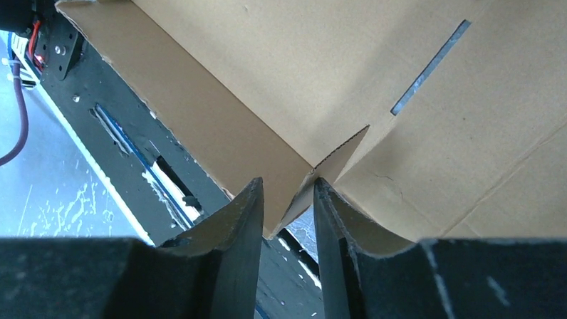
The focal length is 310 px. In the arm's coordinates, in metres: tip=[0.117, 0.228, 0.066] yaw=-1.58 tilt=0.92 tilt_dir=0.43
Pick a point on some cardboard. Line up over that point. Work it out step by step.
Cardboard: at (314, 48)
Spot straight below the gripper: (332, 168)
Offset right in the image ~ -0.013 m
Offset up in the image ~ 0.077 m
Image right, in the arm's axes = (cos(yaw), sin(yaw)) = (cos(-1.58), sin(-1.58)) = (-0.009, -1.000)
Image up, in the arm's axes = (-sin(yaw), cos(yaw)) = (1.000, -0.009)
Move = offset right * image right + offset up * image up = -0.013 * (-0.009, -1.000) + 0.077 * (1.000, -0.009) = (0.077, 0.012) m
New position = tip + move = (0.117, 0.228) + (0.077, 0.012) = (0.194, 0.240) m
Distance to move = sqrt(0.077**2 + 0.012**2) = 0.078 m
Lined up before the move (within 0.02 m)? 0.078 >= 0.02, so no
